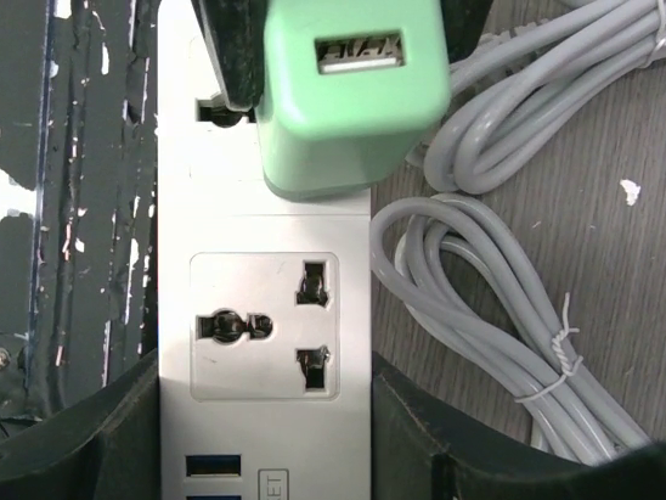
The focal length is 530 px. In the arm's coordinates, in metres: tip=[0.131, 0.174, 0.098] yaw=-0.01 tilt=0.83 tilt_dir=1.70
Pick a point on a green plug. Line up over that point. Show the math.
Green plug: at (357, 96)
Spot straight below the gripper: (263, 362)
Gap right in the image ≈ 0.026 m
Gap up in the image ≈ 0.049 m
Image right, in the arm's axes = (cos(yaw), sin(yaw)) = (cos(-0.01), sin(-0.01)) = (1.000, -0.010)
Image up, in the arm's axes = (-sin(yaw), cos(yaw)) = (0.010, 1.000)
Move = gap right × image right + gap up × image up = 0.026 × (1.000, -0.010) + 0.049 × (0.010, 1.000) = (0.026, 0.049) m
New position = tip + move = (0.131, 0.174) + (0.026, 0.049) = (0.157, 0.223) m
Distance to move = √(0.026² + 0.049²) = 0.055 m
Lined up already (within 0.02 m)? 0.055 ≥ 0.02, so no
